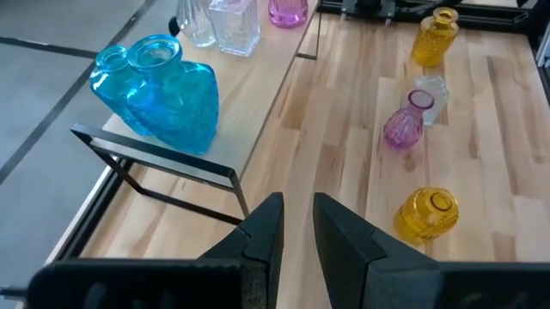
Suppose an object were set at the exact midpoint of the slim pink vase near column 404, row 127 and the big teal vase near column 174, row 98. Would it show up right of the slim pink vase near column 404, row 127 in the image? No
Imagine a barrier running down the right edge of the frame. Which would be nearer to it sideways, the slim pink vase near column 404, row 127 or the tall pink vase near column 285, row 18? The slim pink vase
From the camera's view, can you rule out the tall pink vase near column 285, row 18 being to the right of the big teal vase near column 174, row 98? No
If a second camera were placed far out along the first camera's view direction, facing back at it, which object would it see as more distant, the big teal vase near column 174, row 98 or the tall pink vase near column 285, row 18? The big teal vase
Suppose a person claims the tall pink vase near column 285, row 18 is farther from the lens than the big teal vase near column 174, row 98. Is that person right or wrong? Right
